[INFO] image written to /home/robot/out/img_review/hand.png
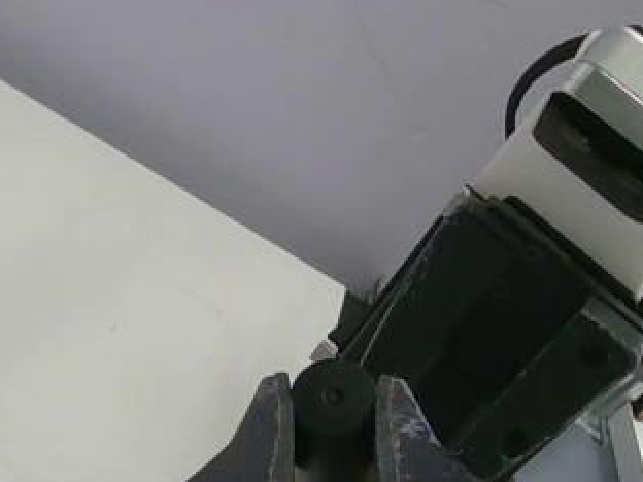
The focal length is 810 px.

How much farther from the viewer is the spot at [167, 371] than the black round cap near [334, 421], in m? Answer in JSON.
{"result_m": 0.506}

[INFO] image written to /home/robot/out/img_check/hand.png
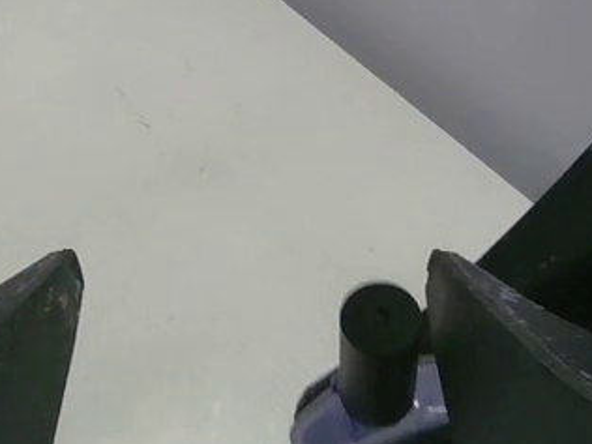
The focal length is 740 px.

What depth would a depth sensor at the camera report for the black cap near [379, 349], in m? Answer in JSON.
{"result_m": 0.132}

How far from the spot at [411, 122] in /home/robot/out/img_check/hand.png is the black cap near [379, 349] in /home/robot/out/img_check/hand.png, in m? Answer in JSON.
{"result_m": 0.715}

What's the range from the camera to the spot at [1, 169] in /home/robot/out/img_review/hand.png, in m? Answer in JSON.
{"result_m": 0.699}

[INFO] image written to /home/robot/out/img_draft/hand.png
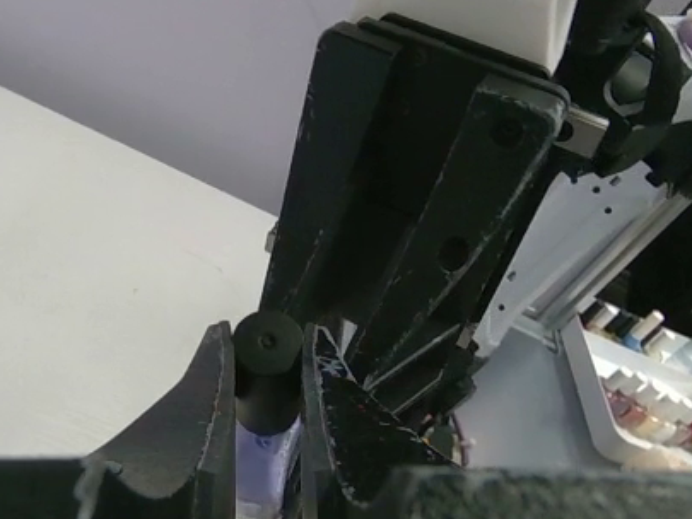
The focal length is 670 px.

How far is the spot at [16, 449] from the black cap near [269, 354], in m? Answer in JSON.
{"result_m": 0.417}

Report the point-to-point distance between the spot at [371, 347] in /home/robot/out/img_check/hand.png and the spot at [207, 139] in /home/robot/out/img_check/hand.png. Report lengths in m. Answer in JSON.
{"result_m": 0.581}

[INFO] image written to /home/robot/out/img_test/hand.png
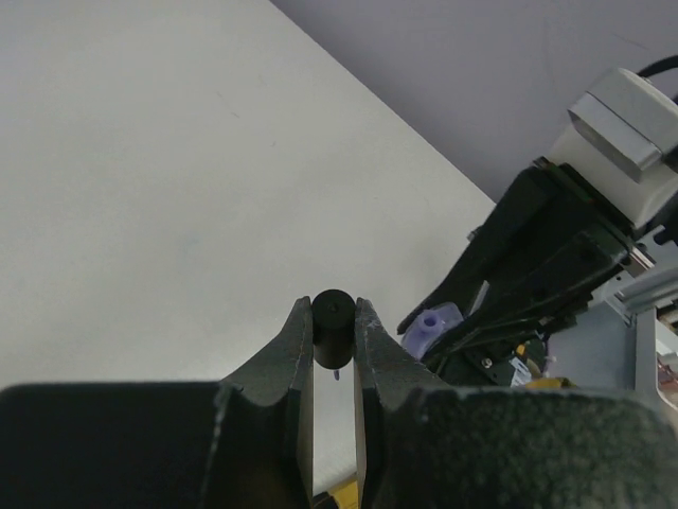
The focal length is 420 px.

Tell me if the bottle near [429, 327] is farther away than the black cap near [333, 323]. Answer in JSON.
{"result": true}

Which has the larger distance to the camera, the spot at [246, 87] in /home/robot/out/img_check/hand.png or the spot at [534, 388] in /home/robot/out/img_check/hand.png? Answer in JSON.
{"result": "spot at [246, 87] in /home/robot/out/img_check/hand.png"}

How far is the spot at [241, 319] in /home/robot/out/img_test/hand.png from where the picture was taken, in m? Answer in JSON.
{"result_m": 0.456}

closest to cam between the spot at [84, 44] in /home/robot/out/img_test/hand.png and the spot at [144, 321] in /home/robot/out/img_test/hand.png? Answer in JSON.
{"result": "spot at [144, 321] in /home/robot/out/img_test/hand.png"}

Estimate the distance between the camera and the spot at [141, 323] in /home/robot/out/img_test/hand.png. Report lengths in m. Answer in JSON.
{"result_m": 0.409}

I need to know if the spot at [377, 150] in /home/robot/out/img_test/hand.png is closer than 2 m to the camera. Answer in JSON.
{"result": true}

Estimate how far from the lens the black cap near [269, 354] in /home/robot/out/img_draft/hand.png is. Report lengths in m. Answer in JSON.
{"result_m": 0.129}

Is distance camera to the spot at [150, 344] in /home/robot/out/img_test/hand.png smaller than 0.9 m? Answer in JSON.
{"result": true}

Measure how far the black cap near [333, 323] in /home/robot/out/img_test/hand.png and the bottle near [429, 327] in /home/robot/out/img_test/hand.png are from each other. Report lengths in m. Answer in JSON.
{"result_m": 0.123}

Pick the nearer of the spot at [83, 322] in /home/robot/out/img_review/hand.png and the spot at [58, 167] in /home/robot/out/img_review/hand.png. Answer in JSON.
{"result": "spot at [83, 322] in /home/robot/out/img_review/hand.png"}

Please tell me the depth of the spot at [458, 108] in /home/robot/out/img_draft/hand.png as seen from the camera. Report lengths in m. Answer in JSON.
{"result_m": 0.182}

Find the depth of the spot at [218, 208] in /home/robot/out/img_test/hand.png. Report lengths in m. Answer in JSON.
{"result_m": 0.511}

